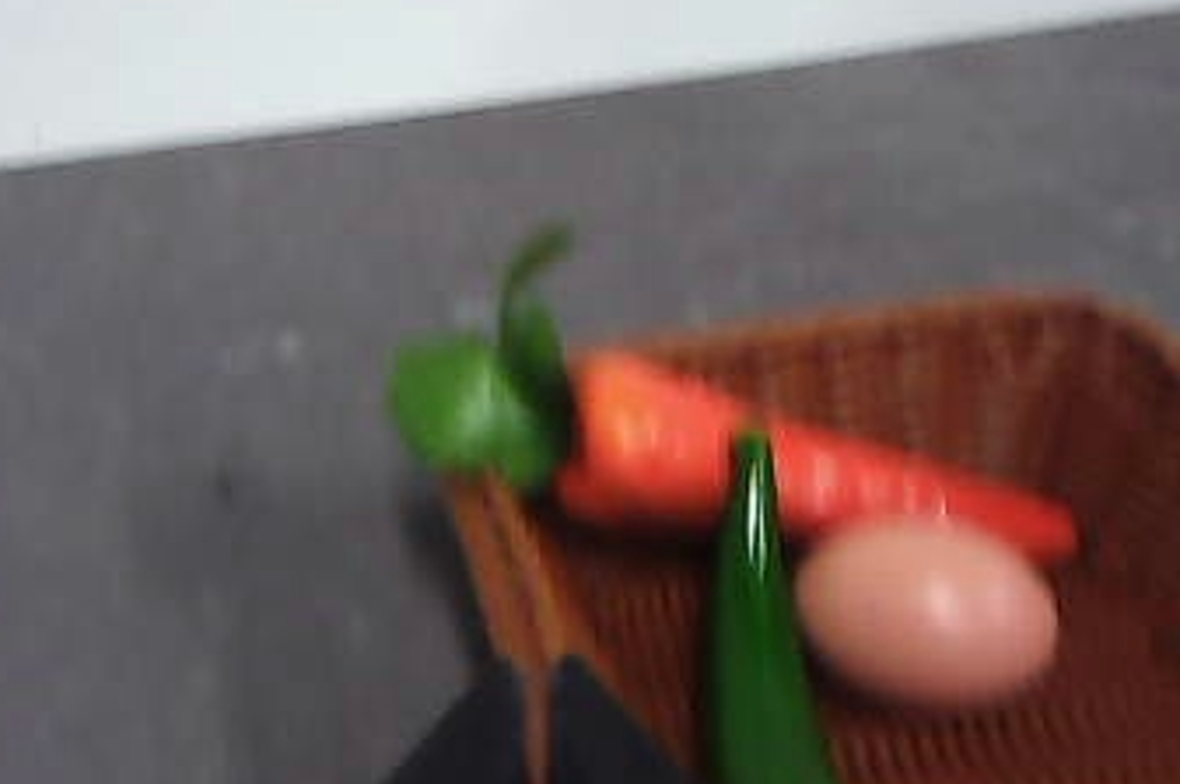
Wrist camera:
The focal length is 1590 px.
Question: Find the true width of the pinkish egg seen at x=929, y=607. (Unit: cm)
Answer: 5.7 cm.

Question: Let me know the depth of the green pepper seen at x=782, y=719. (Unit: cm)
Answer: 33.7 cm.

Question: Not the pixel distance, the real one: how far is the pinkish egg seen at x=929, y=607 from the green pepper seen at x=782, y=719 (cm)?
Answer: 4.5 cm.

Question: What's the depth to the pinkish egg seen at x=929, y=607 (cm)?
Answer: 35.5 cm.

